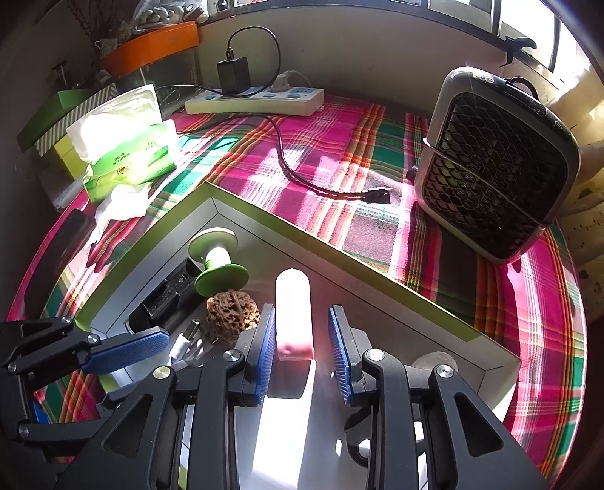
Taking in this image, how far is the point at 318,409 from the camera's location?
10.5 centimetres

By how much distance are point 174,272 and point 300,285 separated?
0.081 metres

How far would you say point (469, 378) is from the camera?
0.334 feet

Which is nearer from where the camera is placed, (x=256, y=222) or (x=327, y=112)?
(x=256, y=222)

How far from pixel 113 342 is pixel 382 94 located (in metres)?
0.517

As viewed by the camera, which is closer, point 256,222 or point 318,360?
point 318,360

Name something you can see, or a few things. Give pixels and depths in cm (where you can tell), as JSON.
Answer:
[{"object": "green tissue pack", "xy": [125, 150], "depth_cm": 21.1}, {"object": "white USB cable", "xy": [183, 341]}, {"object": "black charger", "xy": [234, 76], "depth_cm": 28.9}, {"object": "pink-white tube", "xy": [293, 320], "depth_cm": 11.2}, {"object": "small fan heater", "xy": [498, 161]}, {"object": "loose black cord", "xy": [321, 188]}]

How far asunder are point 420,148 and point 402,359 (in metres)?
0.253

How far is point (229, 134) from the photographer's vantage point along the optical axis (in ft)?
0.894

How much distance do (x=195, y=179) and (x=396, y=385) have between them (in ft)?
0.790

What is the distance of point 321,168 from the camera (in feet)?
0.710

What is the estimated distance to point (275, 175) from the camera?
0.212m

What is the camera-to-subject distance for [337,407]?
4.12 inches

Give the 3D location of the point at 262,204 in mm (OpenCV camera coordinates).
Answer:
(-30, -40, 187)

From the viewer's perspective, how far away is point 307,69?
1.212 ft

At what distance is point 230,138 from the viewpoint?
0.265m

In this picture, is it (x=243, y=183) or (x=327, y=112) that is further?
(x=327, y=112)

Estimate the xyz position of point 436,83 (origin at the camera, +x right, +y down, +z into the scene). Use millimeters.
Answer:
(249, -310, 281)
